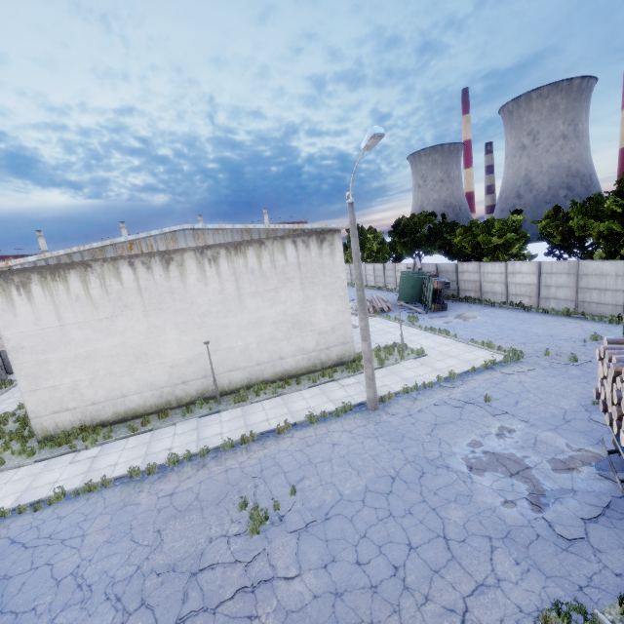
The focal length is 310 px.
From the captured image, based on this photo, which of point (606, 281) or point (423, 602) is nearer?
point (423, 602)

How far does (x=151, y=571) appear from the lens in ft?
24.7

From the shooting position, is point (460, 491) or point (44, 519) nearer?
point (460, 491)

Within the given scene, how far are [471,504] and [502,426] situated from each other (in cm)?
405

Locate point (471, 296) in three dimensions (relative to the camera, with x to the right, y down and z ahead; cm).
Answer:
(1589, -151, 3109)

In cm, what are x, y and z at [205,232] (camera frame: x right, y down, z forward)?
(-529, -394, 1545)

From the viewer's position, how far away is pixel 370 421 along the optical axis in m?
12.5

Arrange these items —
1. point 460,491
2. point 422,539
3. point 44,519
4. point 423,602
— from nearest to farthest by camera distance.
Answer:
point 423,602, point 422,539, point 460,491, point 44,519

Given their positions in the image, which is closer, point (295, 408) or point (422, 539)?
point (422, 539)

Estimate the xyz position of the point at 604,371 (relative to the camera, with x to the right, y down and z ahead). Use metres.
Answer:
(7.27, 1.49, 7.75)

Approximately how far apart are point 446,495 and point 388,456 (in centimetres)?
217

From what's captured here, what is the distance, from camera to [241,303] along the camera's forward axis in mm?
16469

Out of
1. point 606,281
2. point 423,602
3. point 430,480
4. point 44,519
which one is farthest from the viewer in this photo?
point 606,281

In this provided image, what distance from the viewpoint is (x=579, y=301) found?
21953 millimetres

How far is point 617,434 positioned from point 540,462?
256cm

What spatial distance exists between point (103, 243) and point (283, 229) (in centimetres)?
826

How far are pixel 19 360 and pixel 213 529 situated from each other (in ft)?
40.0

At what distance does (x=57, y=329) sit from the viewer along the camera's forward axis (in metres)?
14.1

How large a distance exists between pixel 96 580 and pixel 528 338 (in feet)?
72.5

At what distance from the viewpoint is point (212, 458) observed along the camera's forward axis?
456 inches

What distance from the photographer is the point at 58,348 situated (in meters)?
14.2

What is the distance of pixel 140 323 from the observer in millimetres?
15125

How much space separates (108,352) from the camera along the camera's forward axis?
14875 millimetres
